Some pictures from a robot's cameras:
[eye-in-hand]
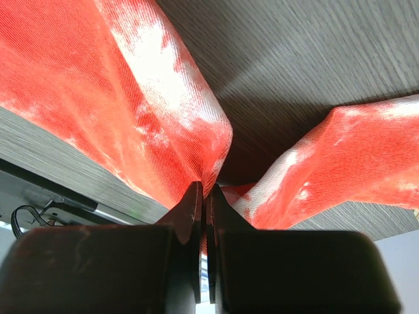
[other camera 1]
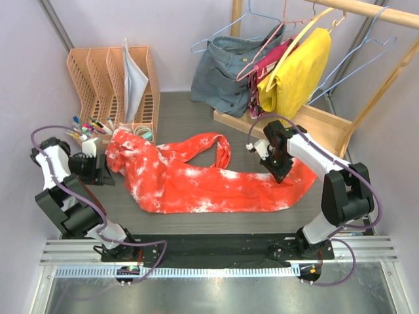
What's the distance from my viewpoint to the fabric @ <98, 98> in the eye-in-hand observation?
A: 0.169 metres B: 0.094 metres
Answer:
A
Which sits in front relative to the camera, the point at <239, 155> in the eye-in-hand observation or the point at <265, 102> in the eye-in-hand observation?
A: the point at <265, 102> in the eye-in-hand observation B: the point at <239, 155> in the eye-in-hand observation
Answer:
A
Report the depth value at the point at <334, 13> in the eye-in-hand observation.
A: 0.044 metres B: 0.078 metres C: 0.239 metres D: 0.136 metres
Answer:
D
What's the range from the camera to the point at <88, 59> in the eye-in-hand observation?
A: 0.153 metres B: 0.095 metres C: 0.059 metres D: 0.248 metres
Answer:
A
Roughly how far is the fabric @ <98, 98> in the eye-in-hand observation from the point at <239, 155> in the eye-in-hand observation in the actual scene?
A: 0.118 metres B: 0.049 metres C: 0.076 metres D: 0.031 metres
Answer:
A
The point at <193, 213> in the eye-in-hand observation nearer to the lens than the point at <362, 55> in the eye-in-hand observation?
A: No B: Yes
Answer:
B
